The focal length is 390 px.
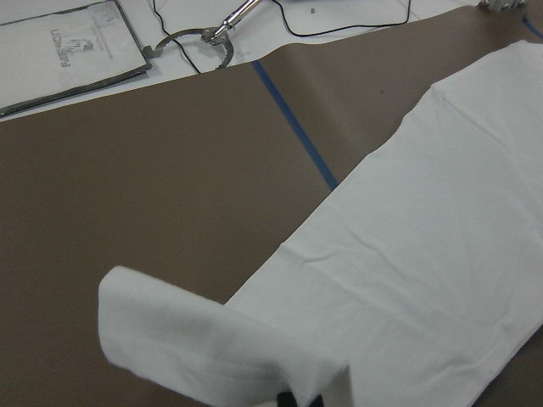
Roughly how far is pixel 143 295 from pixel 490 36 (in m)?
0.580

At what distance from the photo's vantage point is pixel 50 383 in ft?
0.913

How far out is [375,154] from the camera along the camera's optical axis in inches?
16.27

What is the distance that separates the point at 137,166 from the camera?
1.308ft

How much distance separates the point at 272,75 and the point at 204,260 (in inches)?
10.40

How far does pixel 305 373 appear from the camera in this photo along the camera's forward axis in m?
0.171

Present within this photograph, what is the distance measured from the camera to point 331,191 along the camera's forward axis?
1.265 ft

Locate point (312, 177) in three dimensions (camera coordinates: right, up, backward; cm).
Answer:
(4.1, 2.8, -39.5)

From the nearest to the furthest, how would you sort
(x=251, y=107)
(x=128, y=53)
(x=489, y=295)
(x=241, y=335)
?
(x=241, y=335) < (x=489, y=295) < (x=251, y=107) < (x=128, y=53)

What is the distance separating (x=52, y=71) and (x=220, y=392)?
0.650 m

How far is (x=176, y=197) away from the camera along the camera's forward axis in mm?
377

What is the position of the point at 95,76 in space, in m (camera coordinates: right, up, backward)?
(-0.290, 0.212, -0.647)

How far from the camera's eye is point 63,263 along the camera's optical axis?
333 mm

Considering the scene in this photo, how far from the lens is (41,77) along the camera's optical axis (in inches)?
25.34

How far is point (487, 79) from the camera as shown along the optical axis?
493 millimetres

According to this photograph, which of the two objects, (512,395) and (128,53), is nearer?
(512,395)

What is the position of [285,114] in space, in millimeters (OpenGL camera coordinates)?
(15, 105, -450)

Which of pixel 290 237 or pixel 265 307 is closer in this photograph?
pixel 265 307

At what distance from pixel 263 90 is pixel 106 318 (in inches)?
13.15

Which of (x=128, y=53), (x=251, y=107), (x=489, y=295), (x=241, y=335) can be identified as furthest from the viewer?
(x=128, y=53)

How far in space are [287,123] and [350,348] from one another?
0.249 m

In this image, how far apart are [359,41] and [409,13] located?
0.333m
